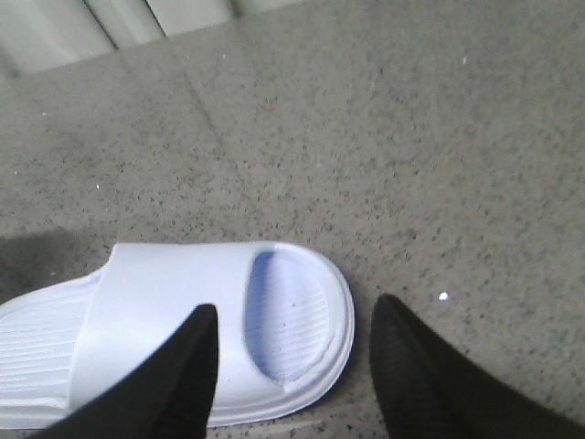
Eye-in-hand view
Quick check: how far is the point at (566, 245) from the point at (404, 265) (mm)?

80mm.

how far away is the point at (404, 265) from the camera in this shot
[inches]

9.7in.

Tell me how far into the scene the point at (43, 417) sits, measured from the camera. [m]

0.232m.

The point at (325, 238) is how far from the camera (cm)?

27.6cm.

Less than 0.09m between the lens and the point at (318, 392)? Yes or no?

No.

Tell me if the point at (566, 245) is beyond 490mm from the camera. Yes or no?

No.

